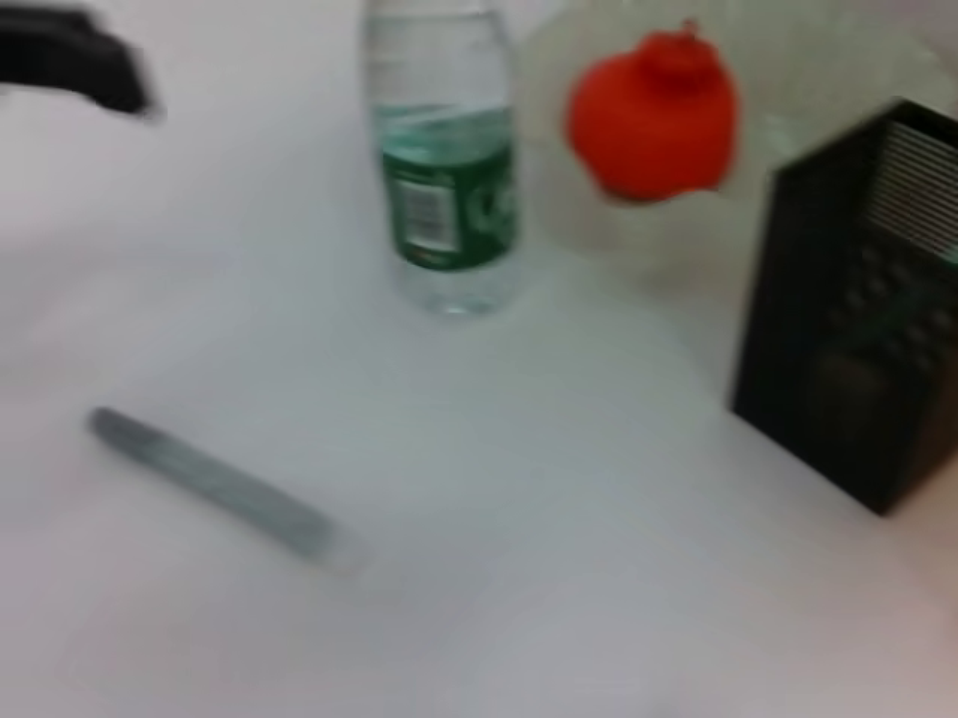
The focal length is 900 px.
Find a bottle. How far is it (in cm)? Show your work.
Position in the image: (437, 53)
Opposite edges: (382, 159), (512, 153)
Span in the image = sqrt((512 - 382)^2 + (159 - 153)^2) = 130 px
True span ≈ 5.2 cm
Distance = focal length * true span / span in the image = 900 * 5.2 / 130 = 36.0 cm
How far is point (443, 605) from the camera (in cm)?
30.6
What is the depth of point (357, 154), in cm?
51.3
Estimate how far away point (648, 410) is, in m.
0.366
